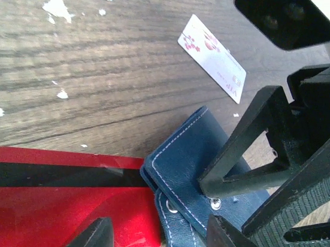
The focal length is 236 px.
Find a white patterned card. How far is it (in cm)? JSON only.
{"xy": [213, 54], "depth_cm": 23.1}
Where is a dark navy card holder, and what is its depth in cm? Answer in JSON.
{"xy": [195, 162], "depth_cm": 15.2}
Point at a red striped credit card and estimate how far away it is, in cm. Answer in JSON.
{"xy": [67, 209], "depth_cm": 11.3}
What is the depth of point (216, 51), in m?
0.235
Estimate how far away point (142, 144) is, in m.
0.150
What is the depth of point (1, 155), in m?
0.103
